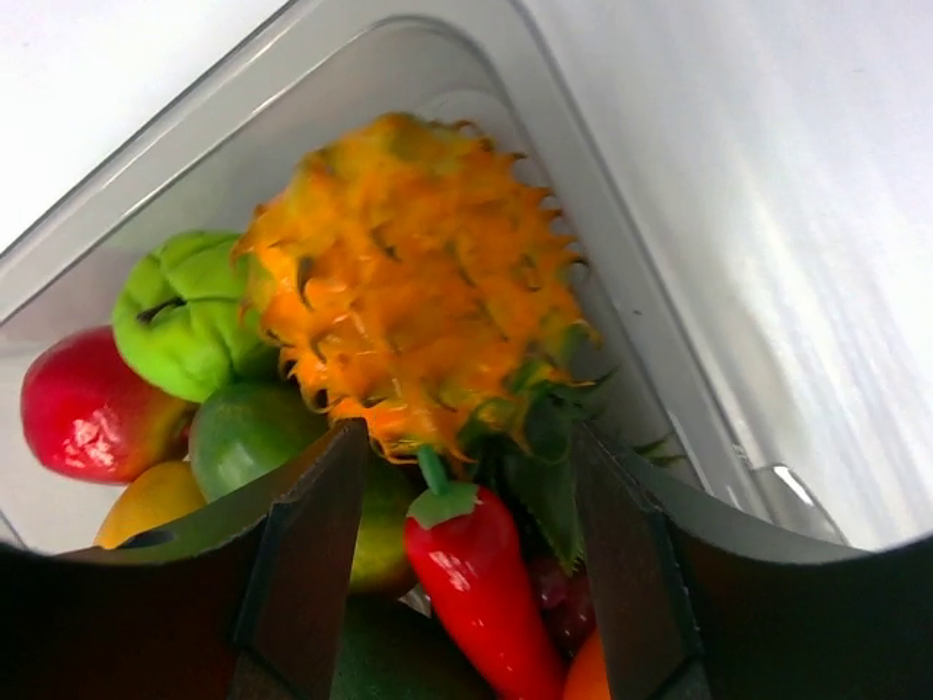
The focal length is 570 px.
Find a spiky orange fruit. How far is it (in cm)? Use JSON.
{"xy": [408, 276], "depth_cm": 14.7}
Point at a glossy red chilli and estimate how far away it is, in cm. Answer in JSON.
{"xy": [474, 560], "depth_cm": 17.0}
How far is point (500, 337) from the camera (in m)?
0.156
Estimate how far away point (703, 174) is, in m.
0.212
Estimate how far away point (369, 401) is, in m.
0.159
